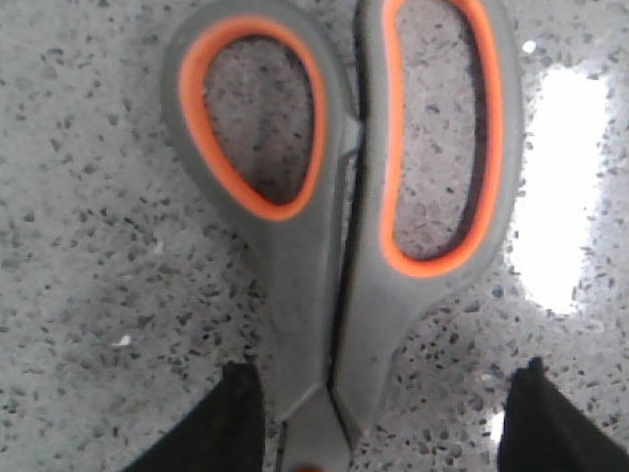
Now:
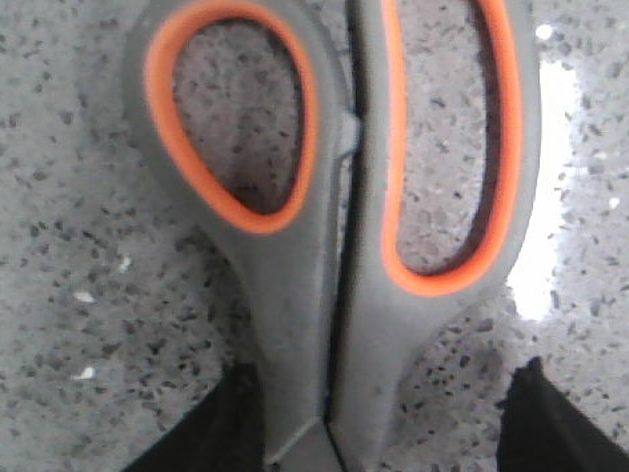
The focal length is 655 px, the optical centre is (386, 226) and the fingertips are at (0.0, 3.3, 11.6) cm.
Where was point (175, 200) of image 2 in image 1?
[202, 191]
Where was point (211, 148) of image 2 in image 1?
[235, 147]
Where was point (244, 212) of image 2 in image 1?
[262, 202]
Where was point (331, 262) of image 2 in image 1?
[336, 247]
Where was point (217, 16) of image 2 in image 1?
[242, 33]
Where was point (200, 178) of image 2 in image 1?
[224, 171]
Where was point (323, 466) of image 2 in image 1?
[325, 425]
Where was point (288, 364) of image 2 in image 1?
[297, 334]
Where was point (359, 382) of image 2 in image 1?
[358, 352]
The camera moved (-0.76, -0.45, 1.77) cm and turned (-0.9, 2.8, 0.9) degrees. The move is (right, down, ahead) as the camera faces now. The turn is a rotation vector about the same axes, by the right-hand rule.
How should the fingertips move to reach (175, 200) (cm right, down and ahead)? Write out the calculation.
In image 1: (202, 191)
Lens distortion: small
Corrected for the turn = (202, 191) rotated by (0.9, -2.8, -0.9) degrees = (166, 183)
Parallax in y = 183 - 200 = -17 px
Pixels from centre = 183 - 226 = -43 px
Depth = (focal length * move down - pixels from centre * move ahead) / parallax = (655 * (-0.45) - (-43) * 1.77) / (-17) = (-294.75 - (-76.11)) / (-17) = -218.64 / (-17) = 12.9 cm
Right of the camera = (x - centre x) * depth / focal length = (175 - 386) * 12.9 / 655 = -4.2 cm
Down from the camera = (y - centre y) * depth / focal length = (200 - 226) * 12.9 / 655 = -0.5 cm
Offset = (right, down, depth) - fingertips = (-4.2, -0.5, 12.9) - (0.0, 3.3, 11.6) = (-4.2, -3.8, 1.3) cm
Would the fingertips close on that exact spot? no
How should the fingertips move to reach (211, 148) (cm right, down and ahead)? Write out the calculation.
In image 1: (235, 147)
Lens distortion: small
Corrected for the turn = (235, 147) rotated by (0.9, -2.8, -0.9) degrees = (199, 138)
Parallax in x = 199 - 211 = -12 px
Pixels from centre = 199 - 386 = -187 px
Depth = (focal length * move right - pixels from centre * move ahead) / parallax = (655 * (-0.76) - (-187) * 1.77) / (-12) = (-497.8 - (-330.99)) / (-12) = -166.81 / (-12) = 13.9 cm
Right of the camera = (x - centre x) * depth / focal length = (211 - 386) * 13.9 / 655 = -3.7 cm
Down from the camera = (y - centre y) * depth / focal length = (148 - 226) * 13.9 / 655 = -1.7 cm
Offset = (right, down, depth) - fingertips = (-3.7, -1.7, 13.9) - (0.0, 3.3, 11.6) = (-3.7, -5.0, 2.3) cm
Would the fingertips close on that exact spot? no
